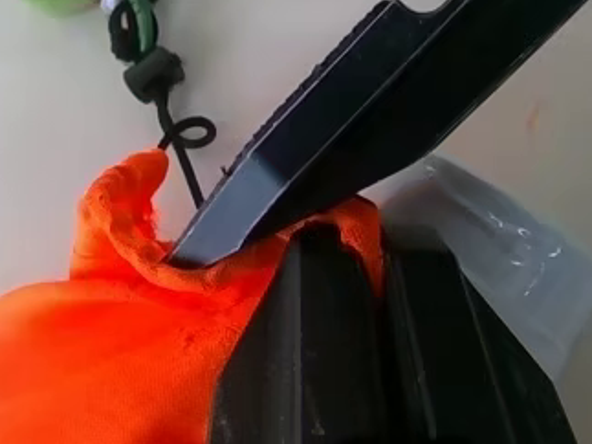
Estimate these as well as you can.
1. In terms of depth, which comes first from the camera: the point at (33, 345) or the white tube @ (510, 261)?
the white tube @ (510, 261)
